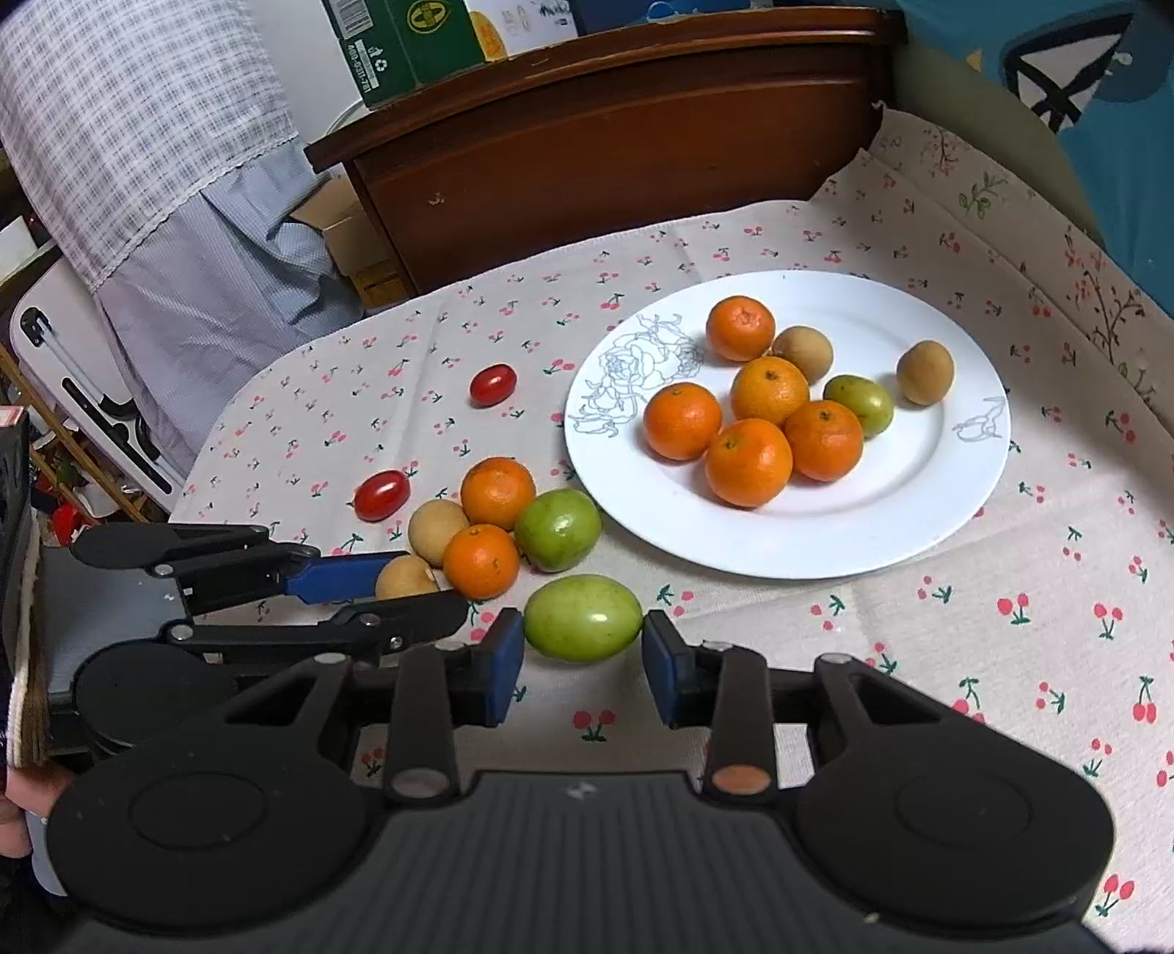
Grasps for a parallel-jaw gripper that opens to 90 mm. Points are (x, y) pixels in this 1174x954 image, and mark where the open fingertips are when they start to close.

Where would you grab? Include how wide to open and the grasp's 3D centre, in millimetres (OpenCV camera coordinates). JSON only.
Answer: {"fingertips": [[383, 462], [398, 542]], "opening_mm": 63, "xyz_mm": [-96, 3, 265]}

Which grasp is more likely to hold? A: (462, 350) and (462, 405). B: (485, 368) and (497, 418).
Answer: B

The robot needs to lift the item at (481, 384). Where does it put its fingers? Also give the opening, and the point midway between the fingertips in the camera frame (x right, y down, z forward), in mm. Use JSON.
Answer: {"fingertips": [[493, 424], [495, 360]], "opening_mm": 60, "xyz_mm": [-48, -57, 299]}

